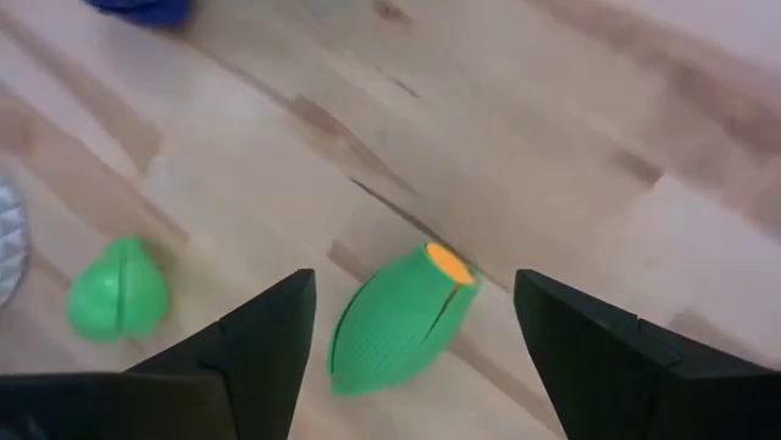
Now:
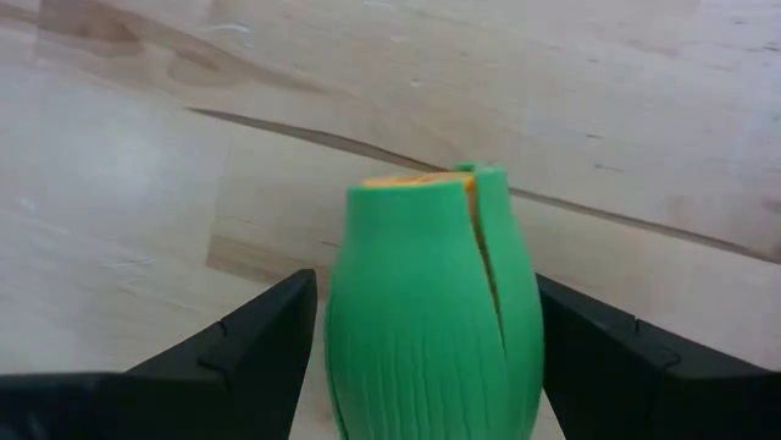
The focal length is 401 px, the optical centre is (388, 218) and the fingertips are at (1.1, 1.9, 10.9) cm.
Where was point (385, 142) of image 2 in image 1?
[440, 233]
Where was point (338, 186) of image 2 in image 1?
[408, 243]
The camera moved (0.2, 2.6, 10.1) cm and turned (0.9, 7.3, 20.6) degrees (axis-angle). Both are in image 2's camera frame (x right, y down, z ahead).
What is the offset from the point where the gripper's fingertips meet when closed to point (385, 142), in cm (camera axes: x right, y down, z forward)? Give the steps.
In image 1: (440, 233)
Lens distortion: small
Corrected for the turn = (440, 233) rotated by (-0.9, -7.3, -20.6) degrees = (393, 229)
Disparity in y = 229 - 142 = 87 px
Pixels from centre = 229 - 218 = 11 px
Depth = (focal length × move down - pixels from centre × move ahead) / disparity = (401 × 2.6 - 11 × 10.1) / 87 = (1042.6 - 111.1) / 87 = 931.5 / 87 = 10.7 cm
Right of the camera = (x - centre x) × depth / focal length = (385 - 388) × 10.7 / 401 = -0.1 cm
Down from the camera = (y - centre y) × depth / focal length = (142 - 218) × 10.7 / 401 = -2.0 cm
Offset = (right, down, depth) - fingertips = (-0.1, -2.0, 10.7) - (1.1, 1.9, 10.9) = (-1.2, -3.9, -0.2) cm
Would the fingertips close on that exact spot? no
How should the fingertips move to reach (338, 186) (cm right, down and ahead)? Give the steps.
In image 1: (408, 243)
Lens distortion: small
Corrected for the turn = (408, 243) rotated by (-0.9, -7.3, -20.6) degrees = (367, 250)
Disparity in y = 250 - 186 = 64 px
Pixels from centre = 250 - 218 = 32 px
Depth = (focal length × move down - pixels from centre × move ahead) / disparity = (401 × 2.6 - 32 × 10.1) / 64 = (1042.6 - 323.2) / 64 = 719.4 / 64 = 11.2 cm
Right of the camera = (x - centre x) × depth / focal length = (338 - 388) × 11.2 / 401 = -1.4 cm
Down from the camera = (y - centre y) × depth / focal length = (186 - 218) × 11.2 / 401 = -0.9 cm
Offset = (right, down, depth) - fingertips = (-1.4, -0.9, 11.2) - (1.1, 1.9, 10.9) = (-2.5, -2.8, 0.3) cm
Would the fingertips close on that exact spot? no
